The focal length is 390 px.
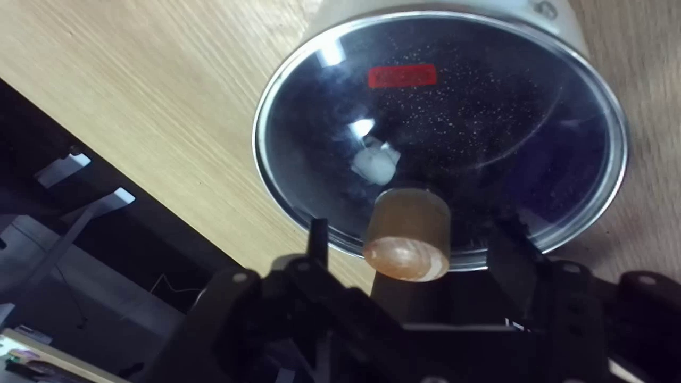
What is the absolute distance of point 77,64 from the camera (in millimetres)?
313

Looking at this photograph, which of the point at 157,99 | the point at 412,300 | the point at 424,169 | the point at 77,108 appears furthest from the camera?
the point at 77,108

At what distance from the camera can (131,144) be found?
37.5 cm

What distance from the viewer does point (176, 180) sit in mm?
399

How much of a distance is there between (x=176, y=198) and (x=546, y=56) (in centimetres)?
38.9

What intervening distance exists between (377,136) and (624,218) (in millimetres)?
239

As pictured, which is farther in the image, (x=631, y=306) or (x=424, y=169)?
(x=424, y=169)

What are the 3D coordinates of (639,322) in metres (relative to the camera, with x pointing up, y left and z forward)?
(-0.037, -0.086, 0.113)

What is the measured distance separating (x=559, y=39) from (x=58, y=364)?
6.990 ft

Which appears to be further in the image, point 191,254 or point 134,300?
point 134,300

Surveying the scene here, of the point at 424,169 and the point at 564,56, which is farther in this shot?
the point at 424,169

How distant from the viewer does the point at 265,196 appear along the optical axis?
384 mm

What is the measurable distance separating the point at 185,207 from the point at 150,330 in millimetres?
2548

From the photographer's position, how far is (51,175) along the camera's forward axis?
191.4 cm

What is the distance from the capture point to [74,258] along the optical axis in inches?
93.34

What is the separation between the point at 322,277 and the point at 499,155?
0.09 metres

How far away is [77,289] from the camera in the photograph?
2.33 m

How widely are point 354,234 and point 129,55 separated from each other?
0.721 ft

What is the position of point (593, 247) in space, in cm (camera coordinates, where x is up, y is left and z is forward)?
(-4.4, -21.0, 32.5)

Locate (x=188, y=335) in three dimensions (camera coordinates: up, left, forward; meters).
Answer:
(-0.033, 0.035, 0.090)

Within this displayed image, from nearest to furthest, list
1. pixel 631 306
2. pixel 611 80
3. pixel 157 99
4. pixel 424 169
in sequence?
pixel 631 306
pixel 424 169
pixel 611 80
pixel 157 99

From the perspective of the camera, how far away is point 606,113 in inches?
5.35

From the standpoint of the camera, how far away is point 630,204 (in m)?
0.28
